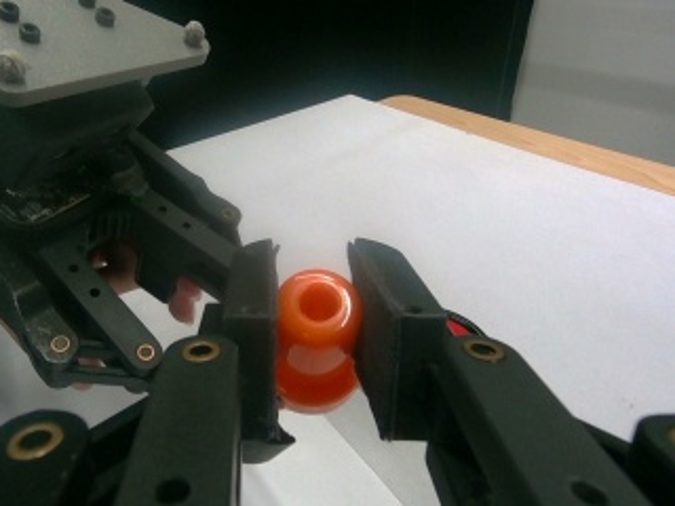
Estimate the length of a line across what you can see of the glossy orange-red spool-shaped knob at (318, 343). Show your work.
Real span ≈ 2.9 cm
Edges: (317, 412), (321, 271)
Apparent span = sqrt((321 - 317)^2 + (412 - 271)^2) = 141 px
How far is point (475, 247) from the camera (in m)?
0.320
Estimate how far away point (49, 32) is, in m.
0.103
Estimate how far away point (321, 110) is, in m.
0.581
